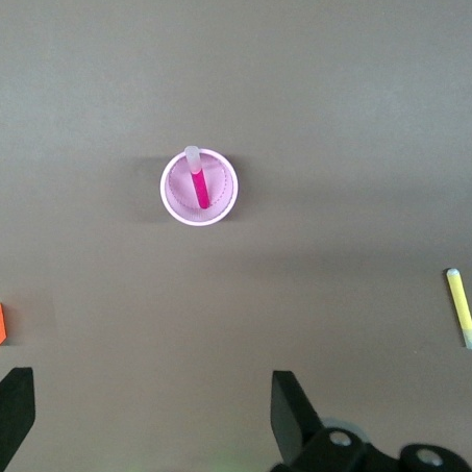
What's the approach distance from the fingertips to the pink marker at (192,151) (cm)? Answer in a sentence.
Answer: Looking down the gripper's axis, the fingertips are behind the pink marker at (192,151) by 29.7 centimetres.
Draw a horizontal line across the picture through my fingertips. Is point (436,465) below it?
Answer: Yes.
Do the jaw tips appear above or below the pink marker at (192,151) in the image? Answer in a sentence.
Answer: The jaw tips appear below the pink marker at (192,151) in the image.
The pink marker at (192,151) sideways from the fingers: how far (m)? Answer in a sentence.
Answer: With respect to the gripper tips, the lateral displacement of the pink marker at (192,151) is 0.026 metres right.
